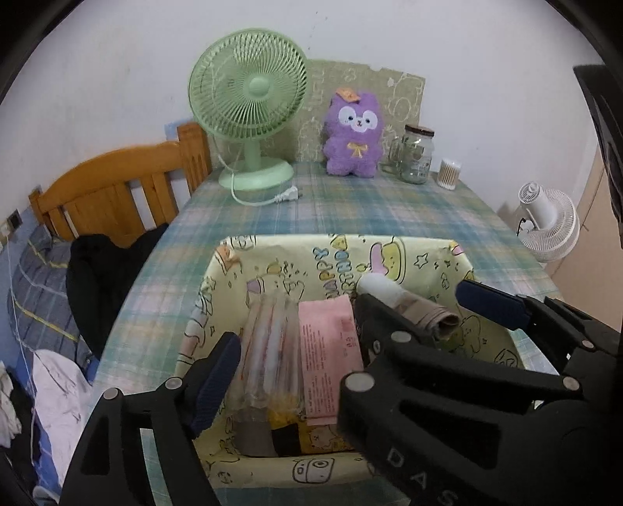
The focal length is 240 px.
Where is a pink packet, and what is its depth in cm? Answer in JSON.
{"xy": [329, 343], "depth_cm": 15.2}
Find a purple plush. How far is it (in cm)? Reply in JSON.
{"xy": [353, 125], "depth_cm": 44.9}
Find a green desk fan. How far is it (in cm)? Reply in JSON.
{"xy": [247, 86], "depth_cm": 28.1}
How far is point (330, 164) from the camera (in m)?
0.505
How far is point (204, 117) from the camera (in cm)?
29.9
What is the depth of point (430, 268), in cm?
19.2
